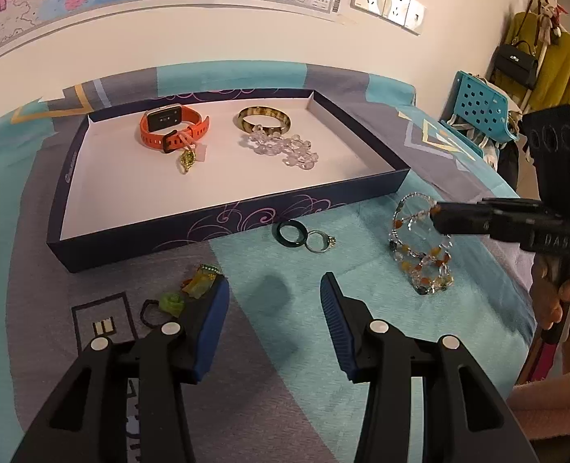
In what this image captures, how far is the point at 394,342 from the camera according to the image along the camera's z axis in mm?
69

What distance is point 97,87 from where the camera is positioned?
0.725 ft

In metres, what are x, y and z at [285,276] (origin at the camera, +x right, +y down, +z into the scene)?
(0.000, 0.028, 0.156)

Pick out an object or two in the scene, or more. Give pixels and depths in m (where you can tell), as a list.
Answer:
- gold bangle (264, 118)
- small gold charm (186, 159): 0.197 m
- dark blue tray (230, 222): 0.154 m
- blue perforated basket (480, 106)
- clear bead bracelet (286, 149)
- orange watch (174, 127)

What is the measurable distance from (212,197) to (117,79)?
25.0 cm

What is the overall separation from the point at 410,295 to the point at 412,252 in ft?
0.12

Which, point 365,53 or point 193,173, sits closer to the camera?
point 193,173

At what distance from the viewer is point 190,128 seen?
20.7cm

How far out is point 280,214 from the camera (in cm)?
17.4

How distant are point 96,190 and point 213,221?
116 mm

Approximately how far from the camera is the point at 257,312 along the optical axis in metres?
0.14

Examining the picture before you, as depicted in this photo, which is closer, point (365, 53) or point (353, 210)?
point (353, 210)

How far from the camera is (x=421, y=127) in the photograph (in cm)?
39.6

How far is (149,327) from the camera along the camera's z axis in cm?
11.4

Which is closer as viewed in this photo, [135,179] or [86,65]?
[135,179]

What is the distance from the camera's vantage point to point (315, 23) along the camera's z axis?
1.057 ft

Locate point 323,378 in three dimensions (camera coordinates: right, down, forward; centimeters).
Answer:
(2.2, 8.0, 11.8)

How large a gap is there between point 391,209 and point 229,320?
0.17 m
